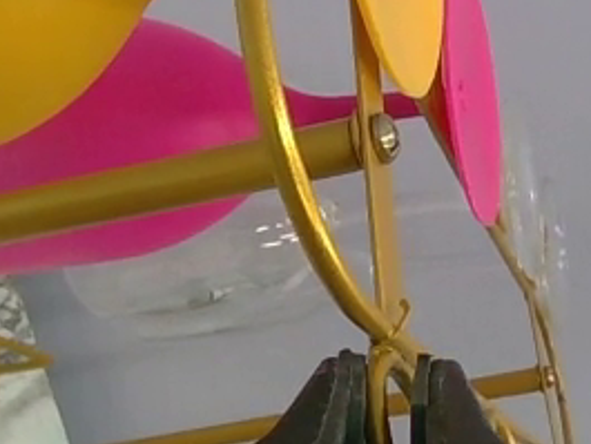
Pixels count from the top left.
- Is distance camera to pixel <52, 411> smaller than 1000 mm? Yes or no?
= Yes.
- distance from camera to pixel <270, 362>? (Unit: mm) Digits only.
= 580
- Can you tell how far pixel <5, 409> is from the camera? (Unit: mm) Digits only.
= 552
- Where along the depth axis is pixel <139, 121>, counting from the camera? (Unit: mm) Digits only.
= 255
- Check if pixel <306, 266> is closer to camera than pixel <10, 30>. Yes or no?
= No.
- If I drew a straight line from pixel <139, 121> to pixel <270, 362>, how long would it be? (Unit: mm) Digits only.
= 347
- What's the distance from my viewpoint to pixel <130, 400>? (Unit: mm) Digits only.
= 621
